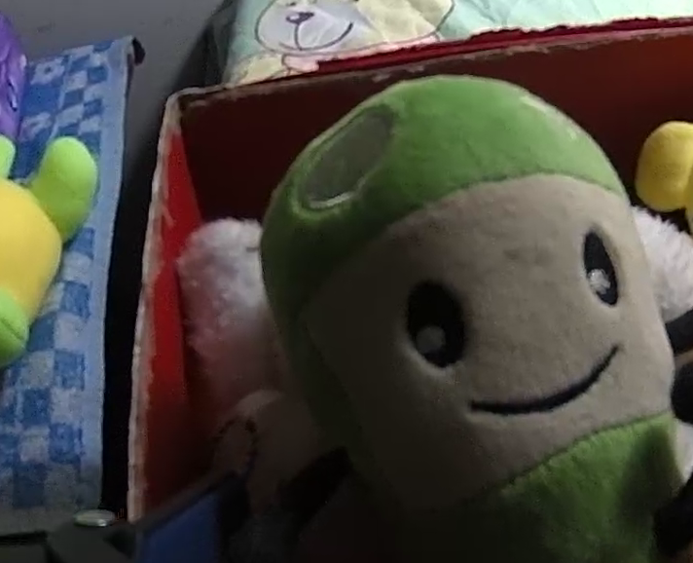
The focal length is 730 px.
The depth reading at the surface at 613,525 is 4.4 inches.
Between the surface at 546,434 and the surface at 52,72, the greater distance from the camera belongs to the surface at 52,72.
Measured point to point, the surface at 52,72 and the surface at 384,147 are 19.7 inches apart.
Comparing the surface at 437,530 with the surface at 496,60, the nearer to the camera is the surface at 437,530.
